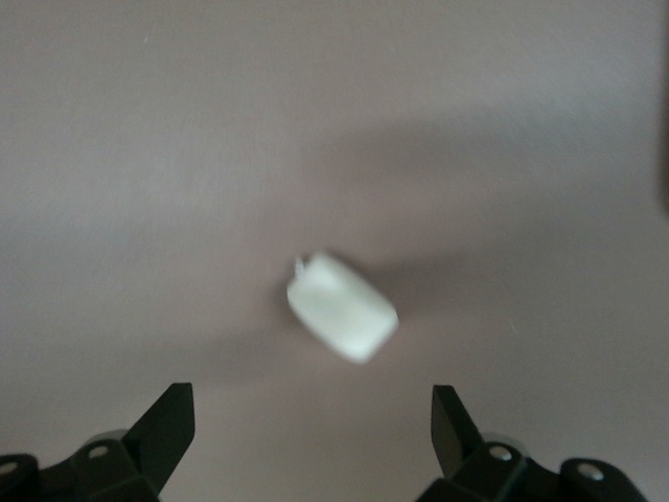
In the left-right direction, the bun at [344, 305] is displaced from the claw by 0.6 in to the right.
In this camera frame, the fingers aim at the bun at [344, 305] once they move up.
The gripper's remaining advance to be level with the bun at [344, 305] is 2.8 in.
